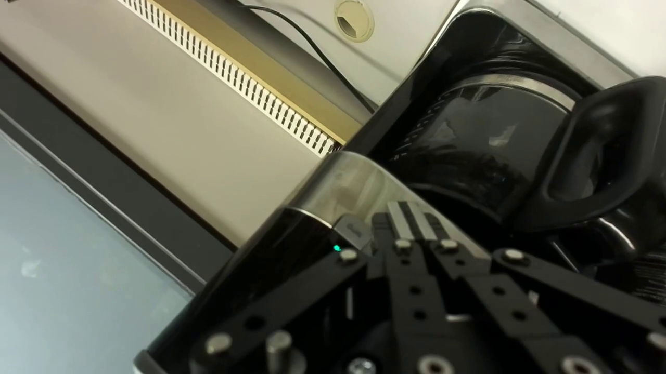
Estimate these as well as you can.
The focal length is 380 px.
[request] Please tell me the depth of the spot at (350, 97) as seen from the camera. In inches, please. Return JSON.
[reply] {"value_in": 25.4}
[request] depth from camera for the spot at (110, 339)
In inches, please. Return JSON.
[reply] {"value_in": 23.6}
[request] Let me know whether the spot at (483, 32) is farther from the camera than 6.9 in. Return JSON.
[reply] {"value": true}
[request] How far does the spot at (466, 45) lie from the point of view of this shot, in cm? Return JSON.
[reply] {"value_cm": 34.1}
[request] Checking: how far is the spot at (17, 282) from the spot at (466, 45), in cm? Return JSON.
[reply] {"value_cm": 70.9}
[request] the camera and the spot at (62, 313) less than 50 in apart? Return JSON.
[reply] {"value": true}
